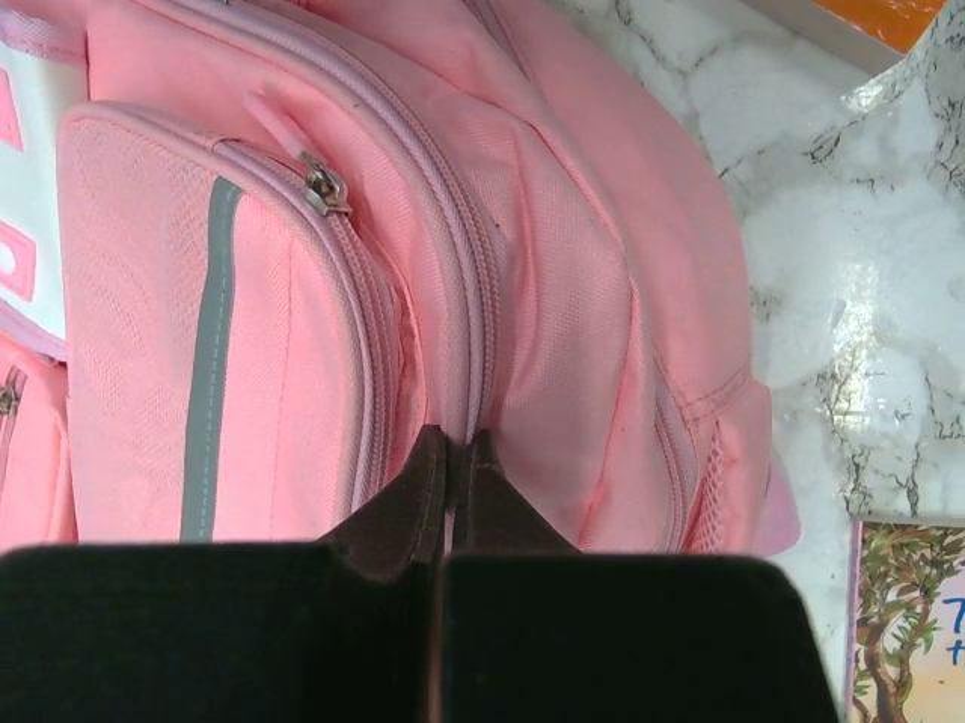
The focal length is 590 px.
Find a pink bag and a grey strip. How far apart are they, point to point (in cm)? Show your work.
Pink bag: at (359, 222), depth ≈ 15.0 cm
Grey strip: at (205, 405), depth ≈ 16.7 cm
Gap in the image plane ≈ 6.8 cm
Depth gap = 16.7 − 15.0 = 1.7 cm
Total distance = √(gap in the image plane² + depth gap²) = √(6.8² + 1.7²) = 7.0 cm
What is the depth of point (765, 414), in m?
0.19
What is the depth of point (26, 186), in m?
0.21
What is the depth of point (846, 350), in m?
0.23
